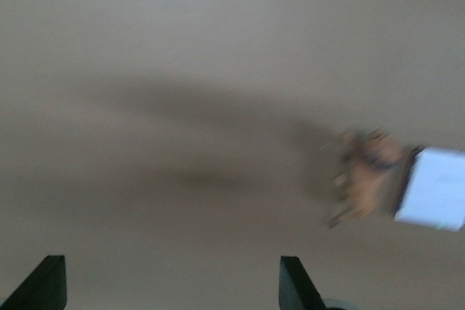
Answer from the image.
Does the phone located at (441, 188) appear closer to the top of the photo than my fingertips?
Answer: yes
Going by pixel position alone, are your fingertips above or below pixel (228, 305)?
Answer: above
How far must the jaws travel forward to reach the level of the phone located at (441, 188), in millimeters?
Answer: approx. 242 mm
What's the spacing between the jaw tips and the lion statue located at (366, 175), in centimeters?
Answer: approx. 29.2 cm
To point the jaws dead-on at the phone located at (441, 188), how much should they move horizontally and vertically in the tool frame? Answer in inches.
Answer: 11.3 in to the right, 1.1 in down
